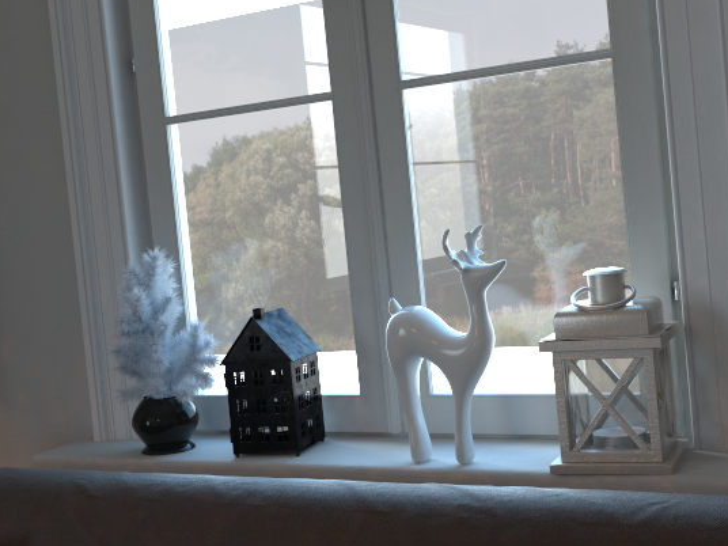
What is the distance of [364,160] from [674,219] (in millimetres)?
599

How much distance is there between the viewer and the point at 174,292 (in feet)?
7.98

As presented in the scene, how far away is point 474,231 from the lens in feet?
6.87

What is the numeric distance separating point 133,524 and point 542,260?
0.86 metres

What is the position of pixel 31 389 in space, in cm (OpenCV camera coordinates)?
(-77, 27, 278)

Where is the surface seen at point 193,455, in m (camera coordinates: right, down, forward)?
(-0.34, 0.36, 2.38)

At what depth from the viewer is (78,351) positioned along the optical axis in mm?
2697

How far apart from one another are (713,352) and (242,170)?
1.02m

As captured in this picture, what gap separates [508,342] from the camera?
2.24 meters

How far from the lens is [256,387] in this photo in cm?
229

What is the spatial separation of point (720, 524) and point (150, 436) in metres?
1.27

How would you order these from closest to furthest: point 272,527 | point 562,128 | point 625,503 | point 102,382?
point 625,503, point 272,527, point 562,128, point 102,382

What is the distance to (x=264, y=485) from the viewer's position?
6.04ft

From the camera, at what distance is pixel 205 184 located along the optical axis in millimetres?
2539

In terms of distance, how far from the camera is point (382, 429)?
7.82ft

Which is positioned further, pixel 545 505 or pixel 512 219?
pixel 512 219

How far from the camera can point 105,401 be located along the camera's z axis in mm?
2639

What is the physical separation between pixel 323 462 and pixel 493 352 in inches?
14.8

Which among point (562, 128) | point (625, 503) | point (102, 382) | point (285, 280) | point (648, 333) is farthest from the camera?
point (102, 382)

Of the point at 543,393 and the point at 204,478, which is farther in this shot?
the point at 543,393

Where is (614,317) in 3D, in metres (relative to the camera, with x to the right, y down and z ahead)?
(0.40, 0.07, 1.92)

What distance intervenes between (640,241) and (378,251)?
1.67 feet

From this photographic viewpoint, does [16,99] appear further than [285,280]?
Yes
